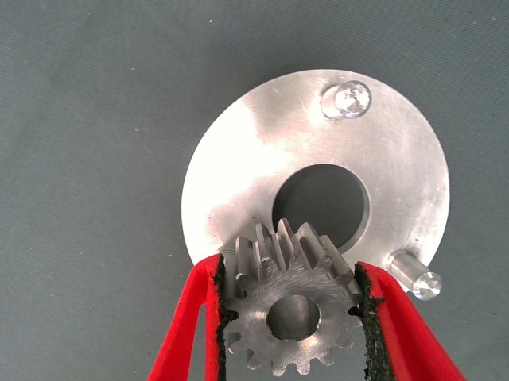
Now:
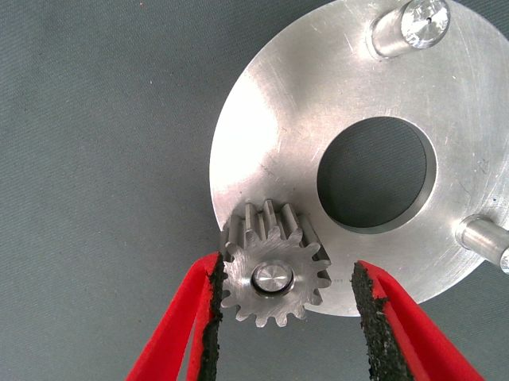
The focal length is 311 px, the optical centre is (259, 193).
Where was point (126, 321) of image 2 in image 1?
[97, 336]
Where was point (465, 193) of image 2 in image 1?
[393, 231]
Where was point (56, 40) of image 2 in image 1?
[60, 92]
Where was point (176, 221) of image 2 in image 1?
[149, 245]
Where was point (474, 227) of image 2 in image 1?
[399, 259]
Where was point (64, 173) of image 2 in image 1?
[54, 200]
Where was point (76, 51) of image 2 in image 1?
[76, 101]
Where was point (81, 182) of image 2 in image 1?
[68, 209]
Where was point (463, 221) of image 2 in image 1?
[391, 254]
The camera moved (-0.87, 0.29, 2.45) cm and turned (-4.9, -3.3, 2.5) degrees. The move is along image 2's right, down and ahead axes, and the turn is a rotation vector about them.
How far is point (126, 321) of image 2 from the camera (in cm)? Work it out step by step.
Same point in image 1: (97, 336)
Lens distortion: small
Corrected for the turn = (97, 336) rotated by (4.9, 3.3, -2.5) degrees = (130, 308)
Disparity in y = 308 - 321 = -13 px
Pixels from centre = 308 - 193 = 115 px
Depth = (focal length * move down - pixels from centre * move ahead) / disparity = (311 * 0.29 - 115 * 2.45) / (-13) = (90.19 - 281.75) / (-13) = -191.56 / (-13) = 14.7 cm
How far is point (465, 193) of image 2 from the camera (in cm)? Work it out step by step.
Same point in image 1: (393, 231)
Lens distortion: small
Corrected for the turn = (393, 231) rotated by (4.9, 3.3, -2.5) degrees = (415, 199)
Disparity in x = 415 - 465 = -50 px
Pixels from centre = 415 - 259 = 156 px
Depth = (focal length * move right - pixels from centre * move ahead) / disparity = (311 * (-0.87) - 156 * 2.45) / (-50) = (-270.57 - 382.2) / (-50) = -652.77 / (-50) = 13.1 cm
